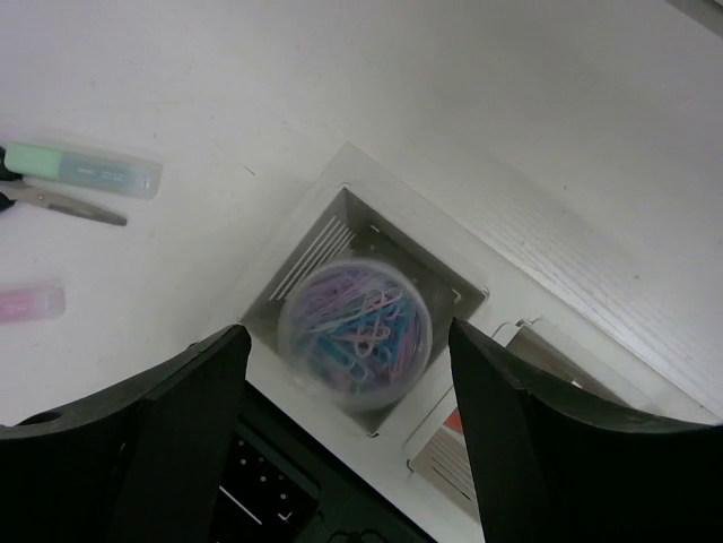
Is the statement 'the green cap at <26, 158> is to the right of the gripper, as the camera sees it' true or false?
A: true
B: false
=> B
To move the green cap at <26, 158> toward the middle of the image, do I slide it right or left?
A: right
B: left
=> A
